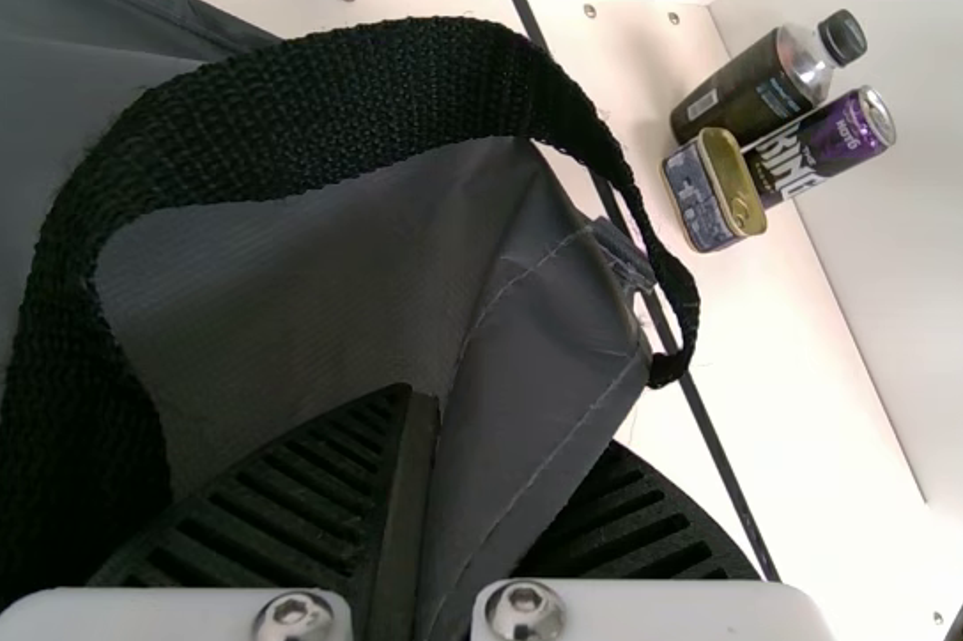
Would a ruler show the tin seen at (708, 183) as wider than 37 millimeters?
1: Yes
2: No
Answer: 1
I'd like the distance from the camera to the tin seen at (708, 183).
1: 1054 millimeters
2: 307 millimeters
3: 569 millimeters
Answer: 3
